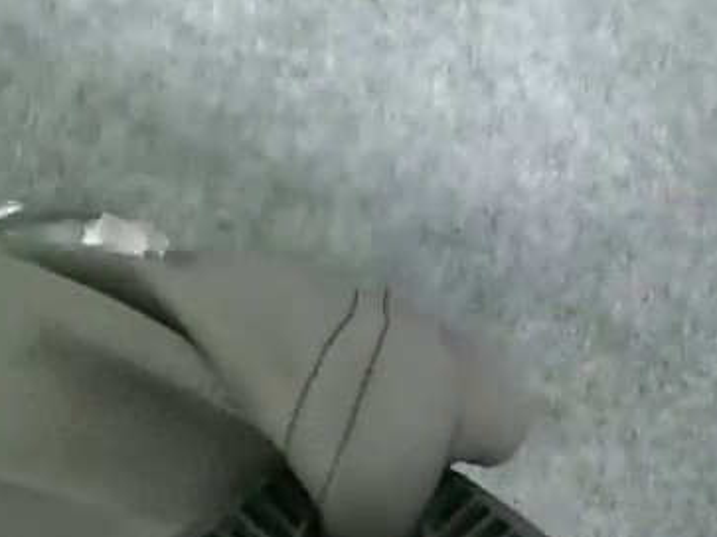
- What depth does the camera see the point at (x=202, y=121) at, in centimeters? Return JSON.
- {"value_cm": 23.7}
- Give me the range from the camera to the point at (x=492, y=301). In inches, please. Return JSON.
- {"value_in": 9.2}
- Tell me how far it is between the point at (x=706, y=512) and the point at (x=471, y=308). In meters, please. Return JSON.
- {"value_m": 0.084}
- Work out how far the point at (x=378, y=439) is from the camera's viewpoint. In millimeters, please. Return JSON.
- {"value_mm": 118}
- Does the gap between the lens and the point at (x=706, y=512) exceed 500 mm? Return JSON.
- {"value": false}
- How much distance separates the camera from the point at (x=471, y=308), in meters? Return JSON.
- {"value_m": 0.234}
